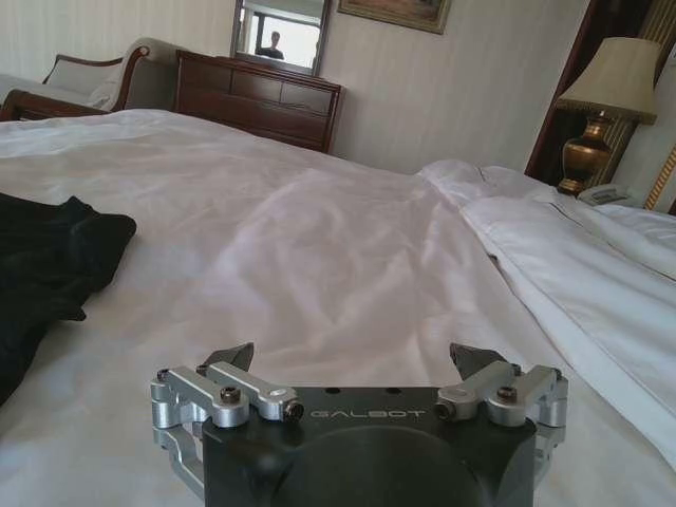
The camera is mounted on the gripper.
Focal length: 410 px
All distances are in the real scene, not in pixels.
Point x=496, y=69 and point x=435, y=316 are 3.2 metres apart.
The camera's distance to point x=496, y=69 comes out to 3.1 metres.
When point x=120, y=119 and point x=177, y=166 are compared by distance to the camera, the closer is point x=177, y=166.
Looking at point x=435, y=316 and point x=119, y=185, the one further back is point x=119, y=185.
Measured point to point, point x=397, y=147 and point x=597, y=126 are 1.6 metres apart.
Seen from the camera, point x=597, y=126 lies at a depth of 2.0 metres.
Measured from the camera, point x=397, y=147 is 3.4 metres away.
